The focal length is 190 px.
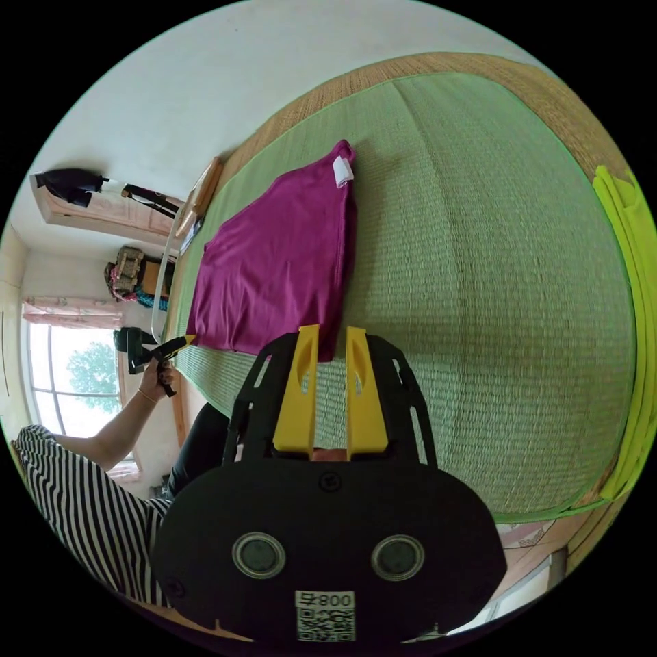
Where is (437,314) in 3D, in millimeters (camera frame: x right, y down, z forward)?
(111, -23, 182)

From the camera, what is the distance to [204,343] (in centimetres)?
52.6

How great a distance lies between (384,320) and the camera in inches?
8.57

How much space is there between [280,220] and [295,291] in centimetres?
19.4

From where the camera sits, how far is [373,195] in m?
0.235

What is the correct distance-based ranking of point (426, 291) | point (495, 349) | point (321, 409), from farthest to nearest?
point (321, 409), point (426, 291), point (495, 349)

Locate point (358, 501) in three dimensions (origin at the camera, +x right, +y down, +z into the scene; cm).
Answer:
(0.7, 4.5, 4.1)

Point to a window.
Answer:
[74, 369]

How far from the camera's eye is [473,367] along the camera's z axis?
0.513ft

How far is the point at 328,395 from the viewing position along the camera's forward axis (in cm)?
25.2

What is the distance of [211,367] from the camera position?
0.502 metres

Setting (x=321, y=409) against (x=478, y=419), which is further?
(x=321, y=409)

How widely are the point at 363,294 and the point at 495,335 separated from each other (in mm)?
158

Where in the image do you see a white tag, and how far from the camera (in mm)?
[341,170], 224 mm

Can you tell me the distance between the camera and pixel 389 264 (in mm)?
218

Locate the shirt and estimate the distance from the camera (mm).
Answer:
(274, 267), 345 mm

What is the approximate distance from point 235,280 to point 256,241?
4.40 inches

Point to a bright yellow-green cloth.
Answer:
(633,288)

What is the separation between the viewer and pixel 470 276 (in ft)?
0.532

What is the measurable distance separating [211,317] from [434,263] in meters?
0.594

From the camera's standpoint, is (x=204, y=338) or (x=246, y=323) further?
(x=204, y=338)
